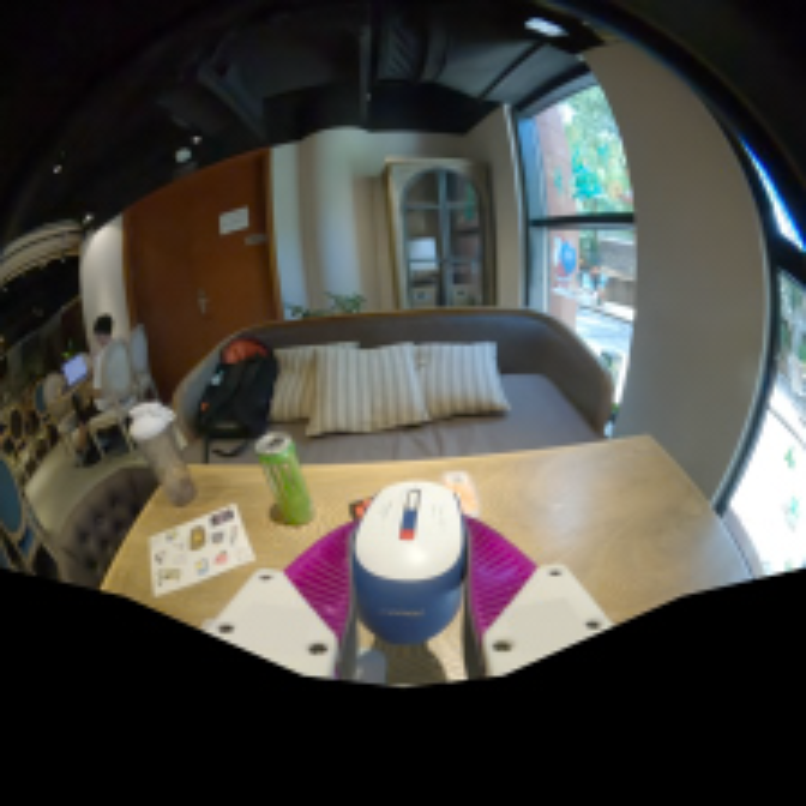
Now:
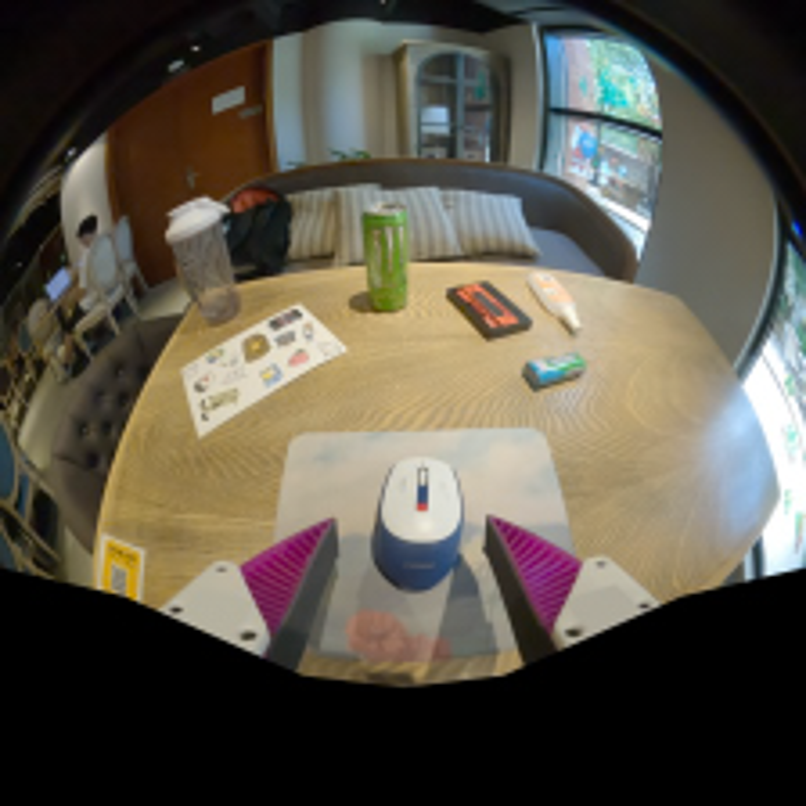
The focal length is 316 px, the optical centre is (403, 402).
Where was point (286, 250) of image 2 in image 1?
[267, 411]
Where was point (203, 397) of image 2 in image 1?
[159, 568]
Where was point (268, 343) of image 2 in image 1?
[205, 537]
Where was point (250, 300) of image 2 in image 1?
[204, 488]
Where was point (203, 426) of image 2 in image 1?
[158, 589]
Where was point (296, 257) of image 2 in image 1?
[278, 419]
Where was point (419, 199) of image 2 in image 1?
[391, 360]
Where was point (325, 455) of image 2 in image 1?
hidden
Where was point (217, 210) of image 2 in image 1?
[165, 417]
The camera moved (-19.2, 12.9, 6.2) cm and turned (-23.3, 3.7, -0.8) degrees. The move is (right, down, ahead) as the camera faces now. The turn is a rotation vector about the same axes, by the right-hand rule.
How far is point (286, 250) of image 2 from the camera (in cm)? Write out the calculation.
Match in image 1: (267, 411)
Lens distortion: too large to triangulate
Estimated depth ≈ 105.8 cm
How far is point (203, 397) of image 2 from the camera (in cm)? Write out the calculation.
Match in image 1: (159, 568)
Lens distortion: too large to triangulate
Estimated depth ≈ 34.6 cm
